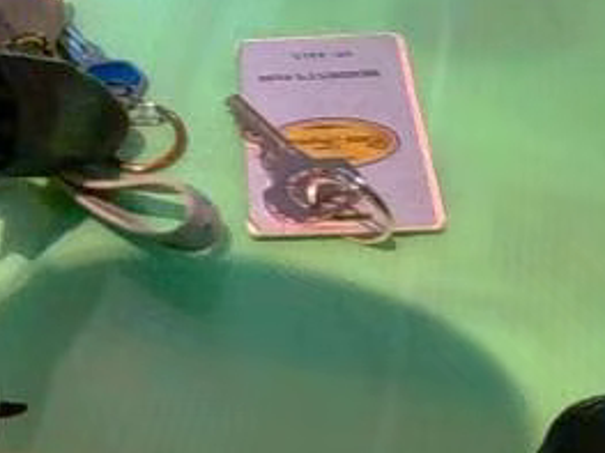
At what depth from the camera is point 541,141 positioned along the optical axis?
0.866 feet

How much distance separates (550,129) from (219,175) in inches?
3.60

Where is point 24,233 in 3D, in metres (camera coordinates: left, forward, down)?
(0.072, 0.236, 0.002)

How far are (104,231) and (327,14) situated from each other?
0.351 ft

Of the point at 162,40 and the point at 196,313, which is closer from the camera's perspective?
the point at 196,313

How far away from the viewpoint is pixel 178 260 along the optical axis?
0.757ft

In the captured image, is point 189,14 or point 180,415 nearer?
point 180,415

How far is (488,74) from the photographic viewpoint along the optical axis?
0.281 meters

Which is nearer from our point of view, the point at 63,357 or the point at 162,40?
the point at 63,357

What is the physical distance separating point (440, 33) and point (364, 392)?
130 mm

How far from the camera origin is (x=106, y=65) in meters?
0.275

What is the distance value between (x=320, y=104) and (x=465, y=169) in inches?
1.75

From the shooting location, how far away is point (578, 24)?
0.297m

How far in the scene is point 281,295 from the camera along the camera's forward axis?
225 mm

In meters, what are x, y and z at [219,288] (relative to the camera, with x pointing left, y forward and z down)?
(0.020, 0.226, 0.015)

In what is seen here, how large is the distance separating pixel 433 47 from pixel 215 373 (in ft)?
0.428

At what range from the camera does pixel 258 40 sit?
0.288 m

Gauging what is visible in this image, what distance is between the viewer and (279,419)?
20.2 centimetres

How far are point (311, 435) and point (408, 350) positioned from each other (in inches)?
1.26

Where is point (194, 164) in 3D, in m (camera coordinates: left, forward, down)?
(0.030, 0.254, -0.016)

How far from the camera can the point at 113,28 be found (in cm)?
29.6
